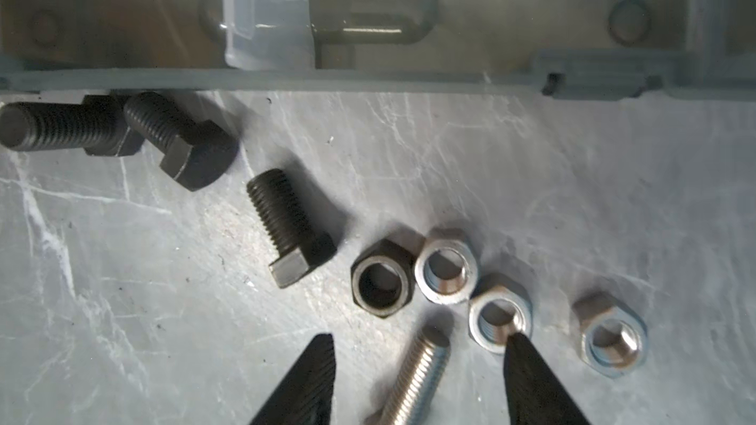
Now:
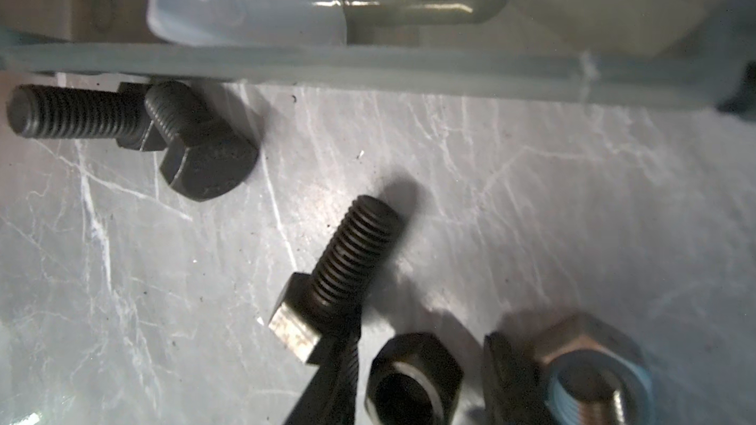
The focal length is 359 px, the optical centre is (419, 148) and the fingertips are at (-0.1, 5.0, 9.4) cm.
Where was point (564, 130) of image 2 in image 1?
[471, 110]
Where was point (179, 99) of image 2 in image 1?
[161, 107]
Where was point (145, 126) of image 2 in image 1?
[121, 133]
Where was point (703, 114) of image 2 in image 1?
[545, 94]
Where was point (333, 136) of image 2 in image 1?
[306, 127]
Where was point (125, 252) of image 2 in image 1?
[91, 256]
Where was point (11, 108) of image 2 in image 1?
out of view
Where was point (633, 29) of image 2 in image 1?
[505, 47]
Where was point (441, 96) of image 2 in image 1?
[389, 93]
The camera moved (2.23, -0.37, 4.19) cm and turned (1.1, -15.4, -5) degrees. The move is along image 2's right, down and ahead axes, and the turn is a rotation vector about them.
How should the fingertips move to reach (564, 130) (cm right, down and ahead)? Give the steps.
Match in image 1: (471, 110)
Lens distortion: small
Corrected for the turn = (471, 110) rotated by (-1.1, 15.4, 5) degrees = (579, 124)
Disparity in x = 579 - 564 = 15 px
Pixels from centre = 579 - 419 = 160 px
Depth = (focal length * move right - pixels from centre * move ahead) / disparity = (359 * 2.23 - 160 * 4.19) / 15 = (800.57 - 670.4) / 15 = 130.17 / 15 = 8.7 cm
Right of the camera = (x - centre x) * depth / focal length = (564 - 419) * 8.7 / 359 = 3.5 cm
Down from the camera = (y - centre y) * depth / focal length = (130 - 148) * 8.7 / 359 = -0.4 cm
From the fingertips = (right, down, depth) - fingertips = (3.5, -0.4, 8.7) - (-0.1, 5.0, 9.4) = (3.6, -5.4, -0.7) cm
Would closing now pinch that exact spot? no
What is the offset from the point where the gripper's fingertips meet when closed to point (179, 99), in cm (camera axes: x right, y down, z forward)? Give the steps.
Match in image 1: (161, 107)
Lens distortion: small
Corrected for the turn = (161, 107) rotated by (-1.1, 15.4, 5) degrees = (290, 104)
Disparity in x = 290 - 179 = 111 px
Pixels from centre = 290 - 419 = -129 px
Depth = (focal length * move right - pixels from centre * move ahead) / disparity = (359 * 2.23 - (-129) * 4.19) / 111 = (800.57 - (-540.51)) / 111 = 1341.08 / 111 = 12.1 cm
Right of the camera = (x - centre x) * depth / focal length = (179 - 419) * 12.1 / 359 = -8.1 cm
Down from the camera = (y - centre y) * depth / focal length = (99 - 148) * 12.1 / 359 = -1.7 cm
From the fingertips = (right, down, depth) - fingertips = (-8.1, -1.7, 12.1) - (-0.1, 5.0, 9.4) = (-8.0, -6.7, 2.7) cm
Would closing now pinch that exact spot? no
